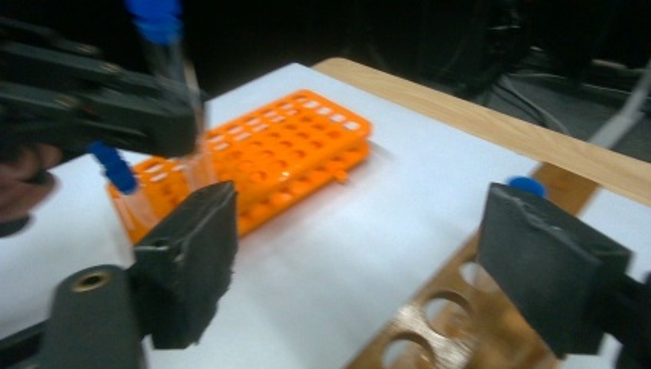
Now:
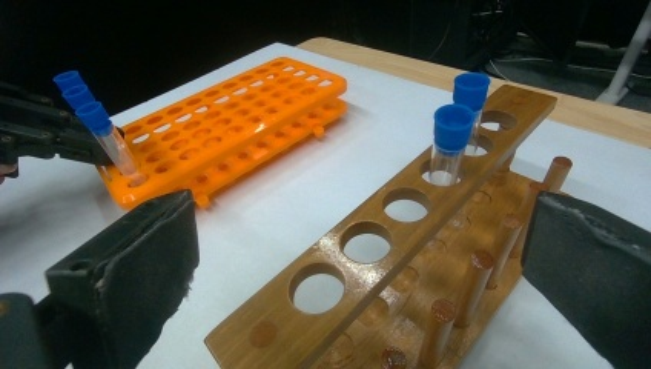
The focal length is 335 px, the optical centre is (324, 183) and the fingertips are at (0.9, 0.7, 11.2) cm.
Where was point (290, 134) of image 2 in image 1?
[313, 178]
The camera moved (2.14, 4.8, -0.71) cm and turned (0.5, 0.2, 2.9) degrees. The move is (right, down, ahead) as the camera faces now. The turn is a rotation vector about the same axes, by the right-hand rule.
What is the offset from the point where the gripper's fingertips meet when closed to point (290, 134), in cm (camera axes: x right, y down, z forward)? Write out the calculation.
Same point in image 1: (313, 178)
Lens distortion: small
Corrected for the turn = (313, 178) rotated by (-0.5, -0.2, -2.9) degrees = (312, 182)
Shift in y = 182 − 134 = 48 px
Pixels from centre = 182 − 183 = -1 px
Depth = (focal length × move down − pixels from centre × move ahead) / shift = (335 × 4.8 − (-1) × (-0.71)) / 48 = (1608 − 0.71) / 48 = 1607.29 / 48 = 33.5 cm
Right of the camera = (x − centre x) × depth / focal length = (290 − 324) × 33.5 / 335 = -3.4 cm
Down from the camera = (y − centre y) × depth / focal length = (134 − 183) × 33.5 / 335 = -4.9 cm
From the fingertips = (right, down, depth) − fingertips = (-3.4, -4.9, 33.5) − (0.9, 0.7, 11.2) = (-4.3, -5.6, 22.3) cm
Is that point where the fingertips would close? no
